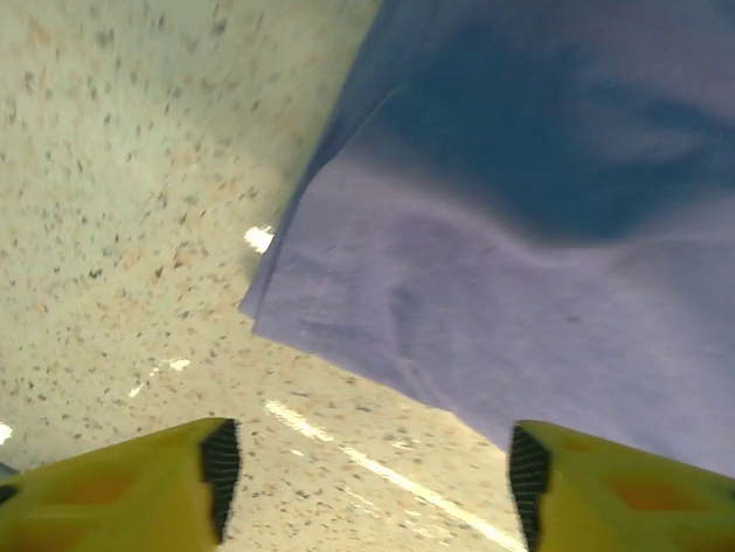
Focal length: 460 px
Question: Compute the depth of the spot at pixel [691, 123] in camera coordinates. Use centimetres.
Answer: The depth is 11.2 centimetres.

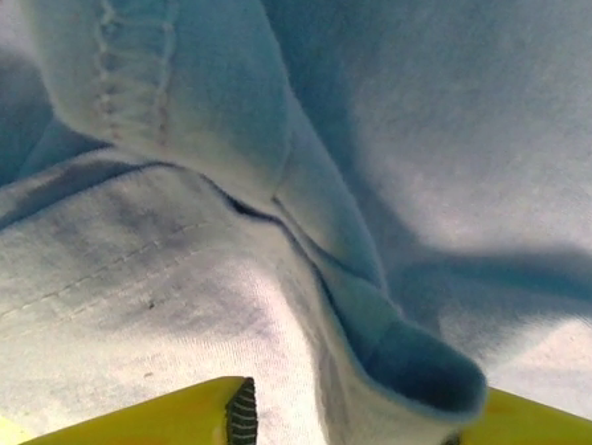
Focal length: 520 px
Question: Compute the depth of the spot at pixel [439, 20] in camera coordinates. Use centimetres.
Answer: The depth is 9.3 centimetres.

